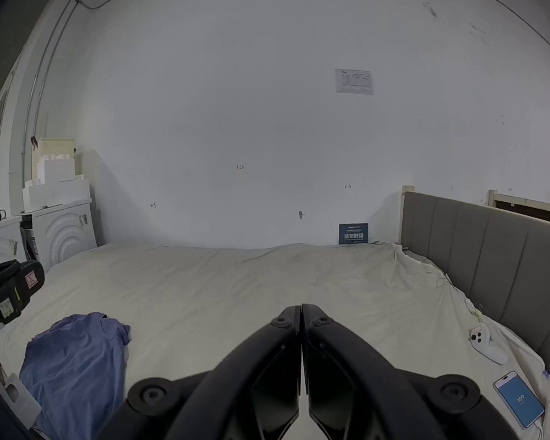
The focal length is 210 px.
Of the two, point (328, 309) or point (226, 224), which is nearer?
point (328, 309)

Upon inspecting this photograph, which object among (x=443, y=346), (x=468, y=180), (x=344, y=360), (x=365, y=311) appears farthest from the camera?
(x=468, y=180)

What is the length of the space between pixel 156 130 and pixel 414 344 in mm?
1646

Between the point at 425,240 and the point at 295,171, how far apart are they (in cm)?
75.8

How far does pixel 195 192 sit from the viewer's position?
124.6 centimetres

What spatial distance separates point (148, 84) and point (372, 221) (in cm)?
176.9

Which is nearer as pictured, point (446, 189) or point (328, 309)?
point (328, 309)

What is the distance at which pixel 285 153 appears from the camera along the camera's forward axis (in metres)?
1.139

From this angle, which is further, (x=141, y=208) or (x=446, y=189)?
(x=141, y=208)

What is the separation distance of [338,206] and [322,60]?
0.888 metres

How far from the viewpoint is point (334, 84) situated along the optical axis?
3.345 feet

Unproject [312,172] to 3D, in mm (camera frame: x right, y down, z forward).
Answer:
(207, -264, 1143)

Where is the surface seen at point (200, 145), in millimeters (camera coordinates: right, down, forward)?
(-457, -438, 1186)

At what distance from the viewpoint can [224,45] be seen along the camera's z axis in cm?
103.5

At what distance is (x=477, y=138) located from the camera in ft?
3.043

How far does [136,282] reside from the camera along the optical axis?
760 mm

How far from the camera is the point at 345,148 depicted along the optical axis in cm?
109.2

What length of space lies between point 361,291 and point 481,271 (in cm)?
40.1

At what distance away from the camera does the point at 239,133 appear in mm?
1145

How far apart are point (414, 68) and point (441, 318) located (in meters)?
1.403

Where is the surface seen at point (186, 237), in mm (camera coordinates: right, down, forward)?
(-574, 113, 1309)

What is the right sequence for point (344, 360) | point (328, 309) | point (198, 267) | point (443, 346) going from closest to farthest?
1. point (344, 360)
2. point (443, 346)
3. point (328, 309)
4. point (198, 267)

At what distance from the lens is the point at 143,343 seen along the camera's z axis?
17.34 inches
